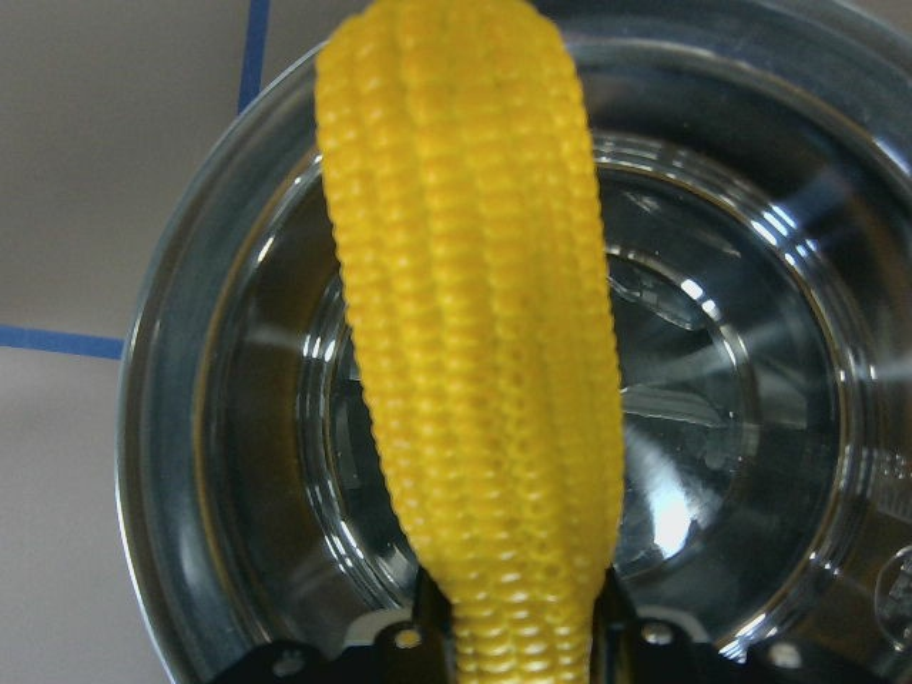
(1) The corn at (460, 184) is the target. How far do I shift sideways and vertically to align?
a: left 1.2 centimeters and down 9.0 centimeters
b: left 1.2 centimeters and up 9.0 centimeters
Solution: b
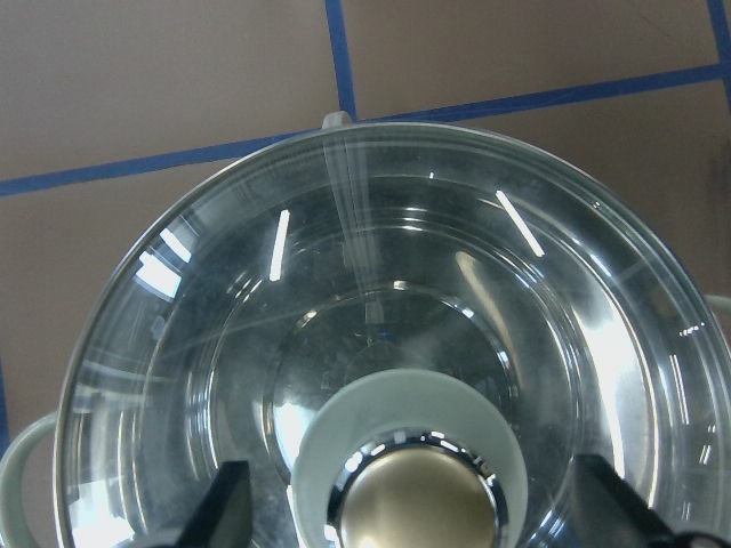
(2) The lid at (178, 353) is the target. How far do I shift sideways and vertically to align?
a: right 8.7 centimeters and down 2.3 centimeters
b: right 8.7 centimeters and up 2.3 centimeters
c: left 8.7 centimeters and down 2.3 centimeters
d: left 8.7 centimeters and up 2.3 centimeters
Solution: d
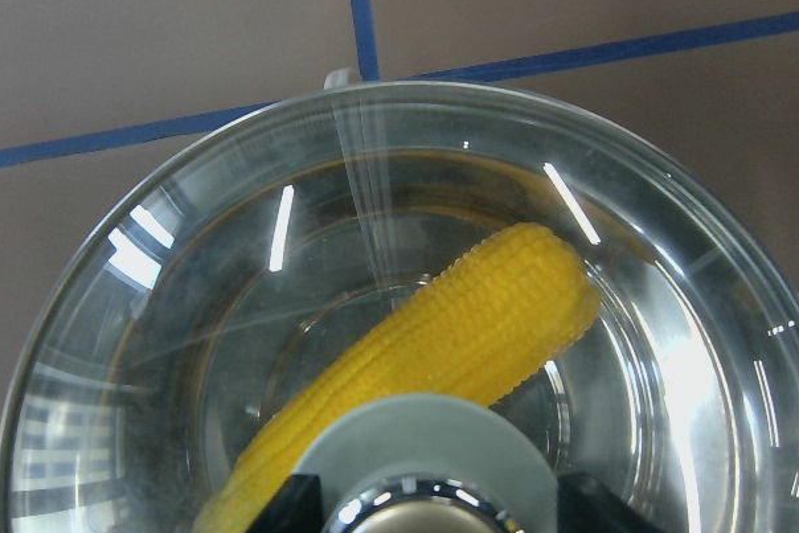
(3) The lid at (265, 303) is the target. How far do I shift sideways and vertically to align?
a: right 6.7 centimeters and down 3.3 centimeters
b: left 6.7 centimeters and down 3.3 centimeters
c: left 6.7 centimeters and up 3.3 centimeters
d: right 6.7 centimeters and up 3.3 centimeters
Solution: c
